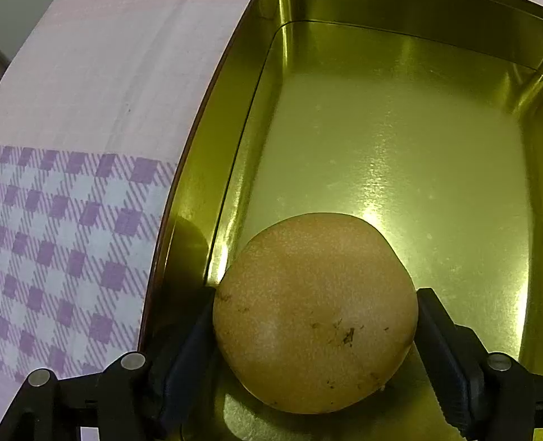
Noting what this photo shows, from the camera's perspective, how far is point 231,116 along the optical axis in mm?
137

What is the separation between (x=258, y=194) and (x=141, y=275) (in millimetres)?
65

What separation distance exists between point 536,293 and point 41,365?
250 mm

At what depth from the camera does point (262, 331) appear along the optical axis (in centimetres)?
8.7

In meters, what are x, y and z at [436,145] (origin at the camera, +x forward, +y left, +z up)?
(0.146, -0.077, 0.035)

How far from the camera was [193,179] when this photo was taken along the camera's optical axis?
11.4 cm

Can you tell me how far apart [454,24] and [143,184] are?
7.16 inches

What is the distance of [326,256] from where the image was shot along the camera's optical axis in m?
0.091

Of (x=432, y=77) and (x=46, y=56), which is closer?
(x=432, y=77)

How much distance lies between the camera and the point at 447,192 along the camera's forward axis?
139mm

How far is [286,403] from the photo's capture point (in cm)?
8.9

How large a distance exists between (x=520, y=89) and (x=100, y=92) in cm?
24.7

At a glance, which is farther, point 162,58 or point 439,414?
point 162,58

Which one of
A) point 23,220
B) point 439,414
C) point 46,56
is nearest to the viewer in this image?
point 439,414

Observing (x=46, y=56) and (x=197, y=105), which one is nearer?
(x=197, y=105)

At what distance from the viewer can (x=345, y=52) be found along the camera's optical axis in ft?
0.542

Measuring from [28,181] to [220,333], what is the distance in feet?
0.542

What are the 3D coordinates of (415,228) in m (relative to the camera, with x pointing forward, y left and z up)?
(0.137, -0.061, -0.004)

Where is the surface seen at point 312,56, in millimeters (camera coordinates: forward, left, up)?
(167, -20, 86)

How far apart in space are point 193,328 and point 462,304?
10.7cm

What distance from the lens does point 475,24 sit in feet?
0.452

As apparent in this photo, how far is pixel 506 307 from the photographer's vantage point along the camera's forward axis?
12.2 cm

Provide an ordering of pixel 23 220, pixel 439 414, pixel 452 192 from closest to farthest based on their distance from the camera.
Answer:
pixel 439 414
pixel 452 192
pixel 23 220
